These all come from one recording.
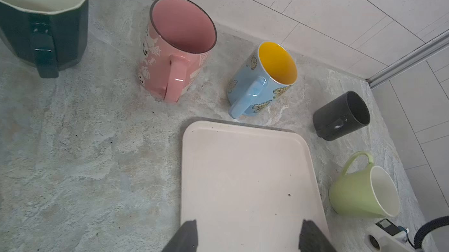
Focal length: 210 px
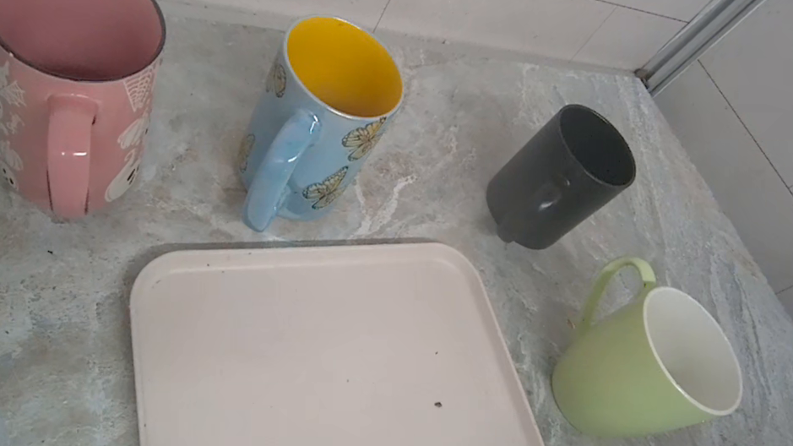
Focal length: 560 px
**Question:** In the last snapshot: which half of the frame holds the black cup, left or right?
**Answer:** Right

